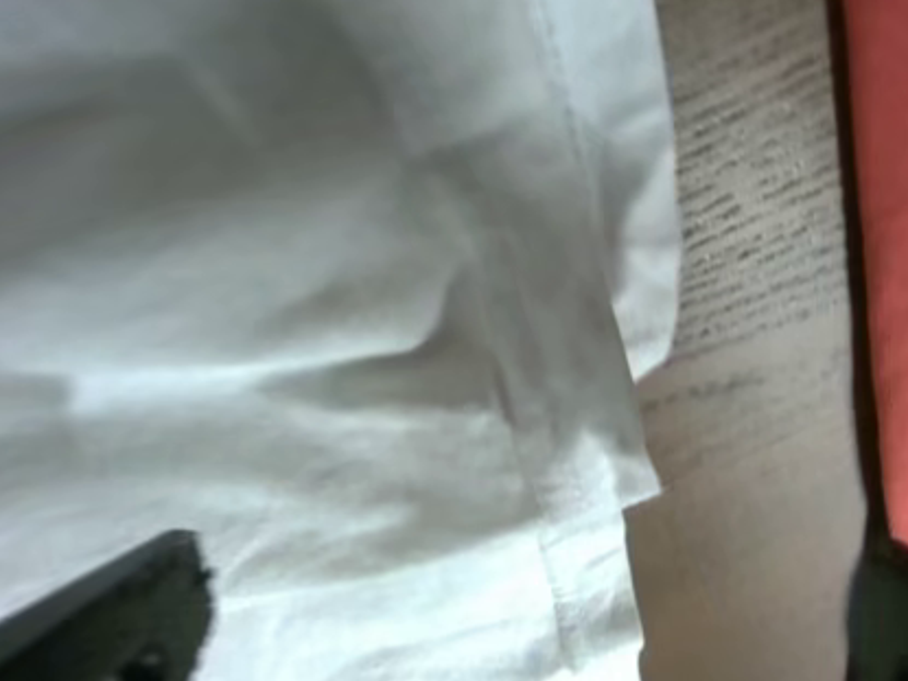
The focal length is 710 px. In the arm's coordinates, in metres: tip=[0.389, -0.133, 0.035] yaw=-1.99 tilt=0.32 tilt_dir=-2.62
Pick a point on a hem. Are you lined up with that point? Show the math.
Hem: pixel (578, 423)
Where the gripper would land: (467, 373)
Offset right in the picture: about 0.021 m
Offset up in the picture: about -0.018 m
Picture right, in the arm's axes = (cos(yaw), sin(yaw)) = (cos(-1.99), sin(-1.99)) = (-0.407, -0.913)
Picture up, in the arm's axes = (-sin(yaw), cos(yaw)) = (0.913, -0.407)
Move = offset right * picture right + offset up * picture up = 0.021 * (-0.407, -0.913) + (-0.018) * (0.913, -0.407) = (-0.025, -0.012) m
Target = tip + move = (0.389, -0.133) + (-0.025, -0.012) = (0.364, -0.145) m
Distance to move = sqrt((-0.025)^2 + (-0.012)^2) = 0.028 m
Lined up (within 0.02 m)? 0.028 >= 0.02, so no
